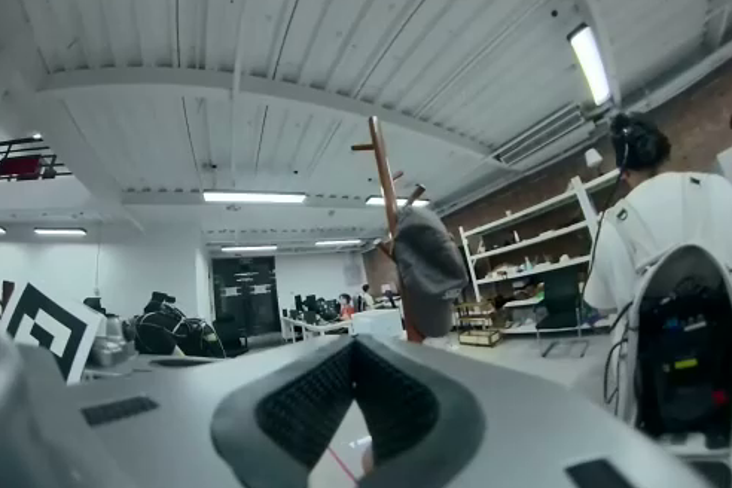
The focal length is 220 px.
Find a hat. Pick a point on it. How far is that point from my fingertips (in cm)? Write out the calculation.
Where the fingertips would meet: pixel (342, 325), depth ~ 10.7 cm
Hat: pixel (432, 267), depth ~ 40.4 cm
Ahead = object depth - fingertip depth = 40.4 - 10.7 = 29.7 cm
Right of the fingertips ~ 14.8 cm
Down from the fingertips ~ 3.6 cm
Straight-line distance = sqrt(ahead**2 + right**2 + down**2) = sqrt(29.7**2 + 14.8**2 + 3.6**2) = 33.4 cm
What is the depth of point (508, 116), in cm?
230.9
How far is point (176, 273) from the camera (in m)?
3.285
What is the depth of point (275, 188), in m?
3.201
